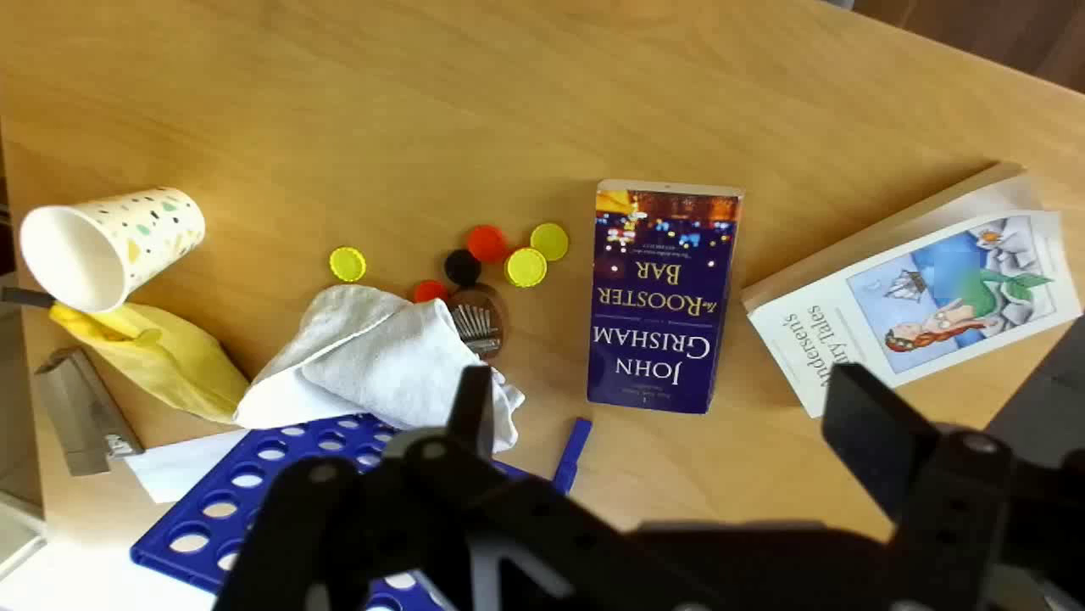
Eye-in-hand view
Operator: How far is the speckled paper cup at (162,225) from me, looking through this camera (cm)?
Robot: Estimated at 52.4 cm.
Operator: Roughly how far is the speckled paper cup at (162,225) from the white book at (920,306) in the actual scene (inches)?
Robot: About 23.8 in apart.
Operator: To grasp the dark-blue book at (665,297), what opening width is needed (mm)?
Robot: Close to 105 mm.
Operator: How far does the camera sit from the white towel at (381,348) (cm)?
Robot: About 50.8 cm from the camera.
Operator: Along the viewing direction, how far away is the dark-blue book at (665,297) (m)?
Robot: Maybe 0.491 m.
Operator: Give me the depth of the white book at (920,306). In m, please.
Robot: It's about 0.454 m away.
